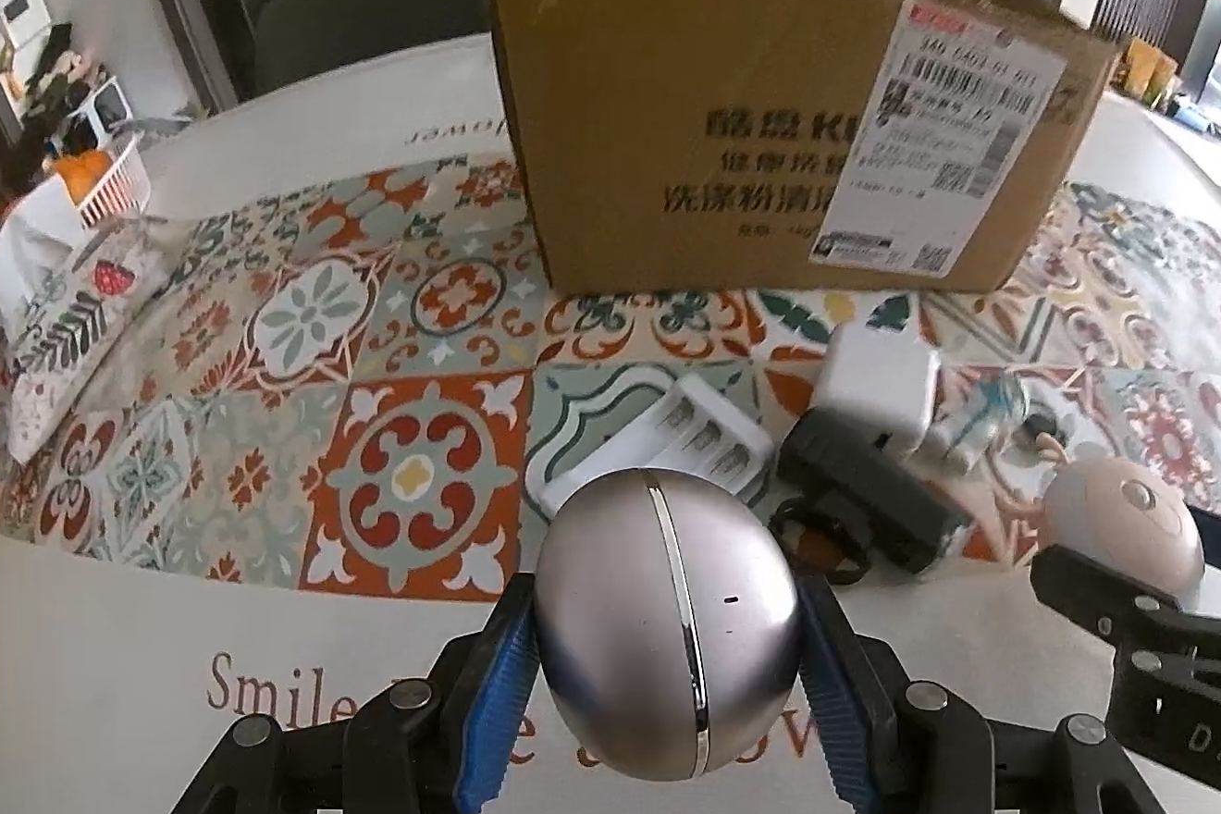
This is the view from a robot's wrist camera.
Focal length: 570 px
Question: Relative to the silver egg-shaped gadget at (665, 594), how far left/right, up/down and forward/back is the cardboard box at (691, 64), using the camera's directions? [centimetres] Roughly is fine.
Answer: 1 to the right, 15 up and 6 forward

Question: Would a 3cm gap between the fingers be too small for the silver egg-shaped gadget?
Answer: yes

